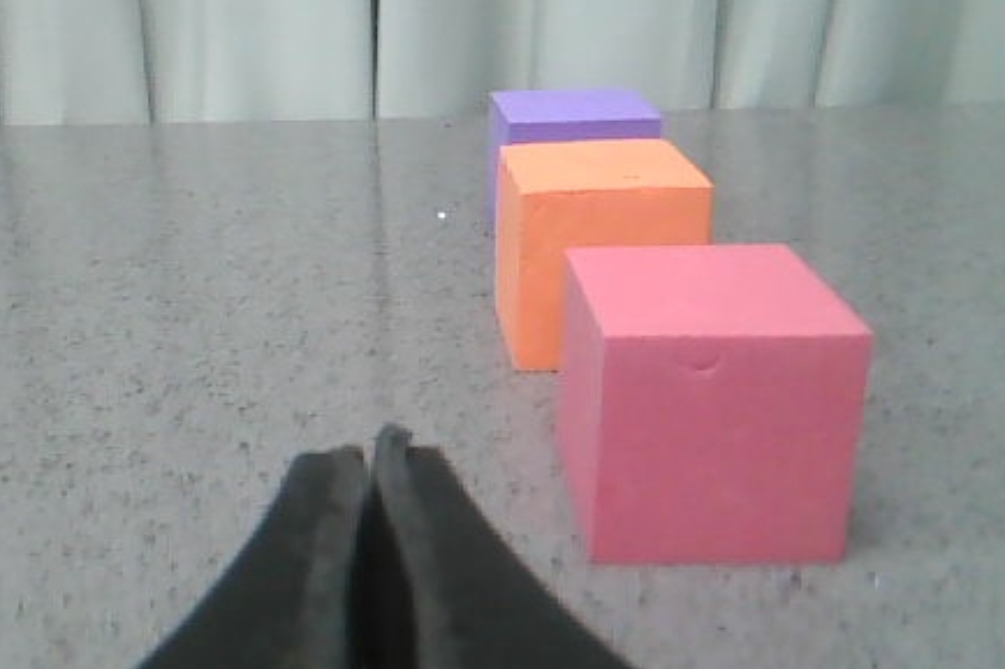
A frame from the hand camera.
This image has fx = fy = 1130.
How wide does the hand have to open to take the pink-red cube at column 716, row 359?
7.6cm
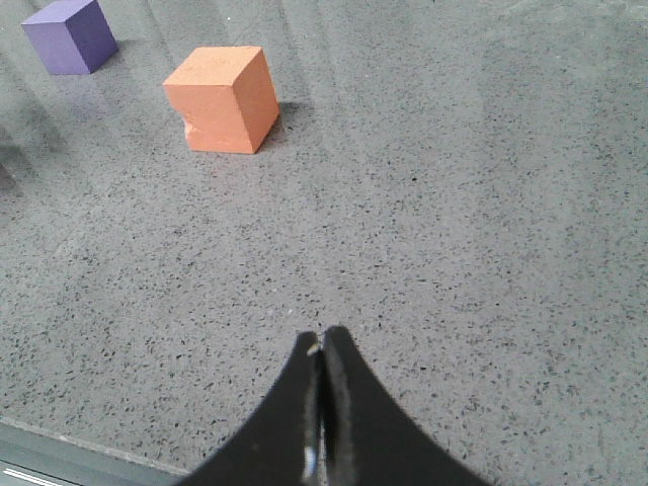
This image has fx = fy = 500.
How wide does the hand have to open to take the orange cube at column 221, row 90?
8.7cm
